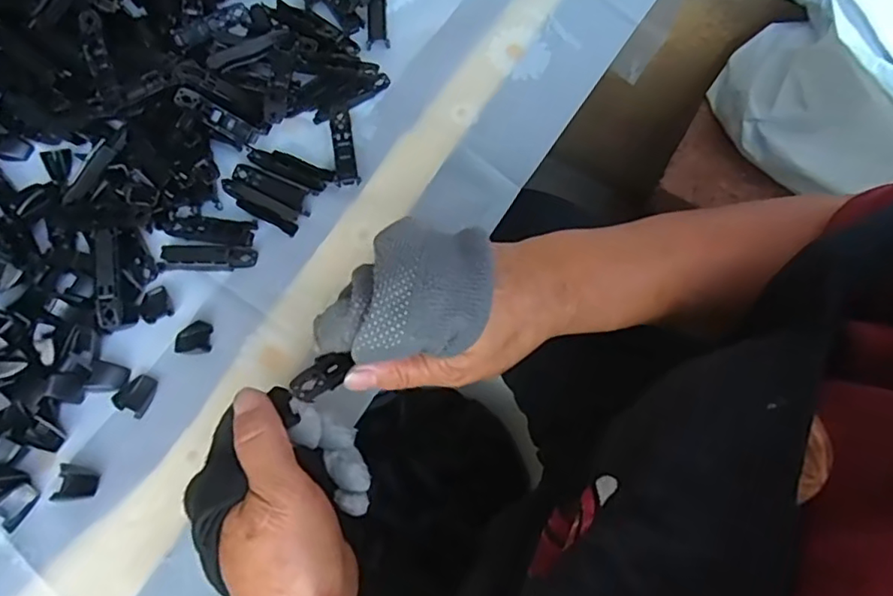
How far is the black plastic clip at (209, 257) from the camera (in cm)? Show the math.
Endpoints: (160, 257), (258, 257)
True size ≈ 6.5 cm
Size in the image = 258 − 160 = 98 px
Focal length ≈ 590 px
Depth = focal length × true size / size in the image = 590 × 6.5 / 98 = 39.1 cm
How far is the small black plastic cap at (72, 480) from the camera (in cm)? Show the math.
Endpoints: (50, 500), (100, 476)
True size ≈ 3.2 cm
Size in the image = √((100 − 50)² + (500 − 476)²) = 55 px
Depth = focal length × true size / size in the image = 590 × 3.2 / 55 = 34.3 cm
